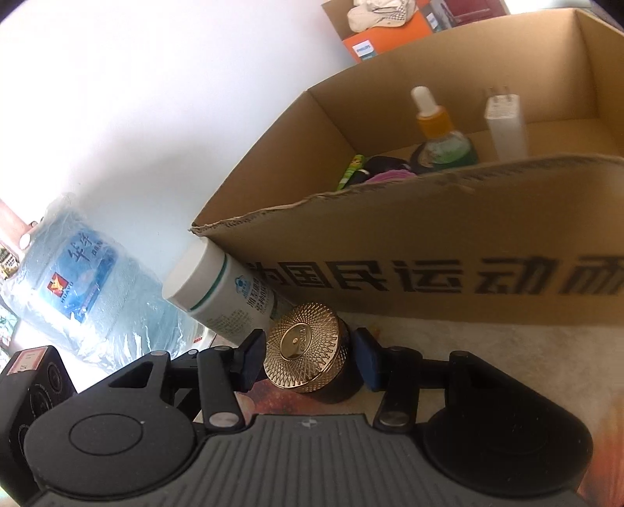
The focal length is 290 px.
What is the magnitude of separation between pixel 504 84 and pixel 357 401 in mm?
276

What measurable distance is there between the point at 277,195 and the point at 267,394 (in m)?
0.164

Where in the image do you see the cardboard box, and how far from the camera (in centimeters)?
[429,250], 10.4 centimeters

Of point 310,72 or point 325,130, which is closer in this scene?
point 325,130

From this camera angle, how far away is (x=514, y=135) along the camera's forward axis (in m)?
0.159

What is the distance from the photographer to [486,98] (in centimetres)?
19.6

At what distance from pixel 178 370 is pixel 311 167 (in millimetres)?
240

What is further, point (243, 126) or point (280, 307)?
point (243, 126)

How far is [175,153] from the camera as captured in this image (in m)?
0.720

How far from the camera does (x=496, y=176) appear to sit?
6.2 cm

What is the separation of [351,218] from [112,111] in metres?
0.824

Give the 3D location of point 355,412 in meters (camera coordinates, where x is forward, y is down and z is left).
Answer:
(0.143, 0.078, -0.025)

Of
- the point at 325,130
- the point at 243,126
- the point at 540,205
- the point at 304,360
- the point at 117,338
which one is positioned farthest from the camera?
the point at 243,126

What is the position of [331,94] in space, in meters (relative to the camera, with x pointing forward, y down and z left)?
(0.270, -0.182, -0.024)

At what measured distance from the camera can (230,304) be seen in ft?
0.582

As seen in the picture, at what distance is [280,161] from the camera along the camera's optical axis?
9.89 inches

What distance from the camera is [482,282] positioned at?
0.106 metres

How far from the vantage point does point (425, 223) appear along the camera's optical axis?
0.301ft
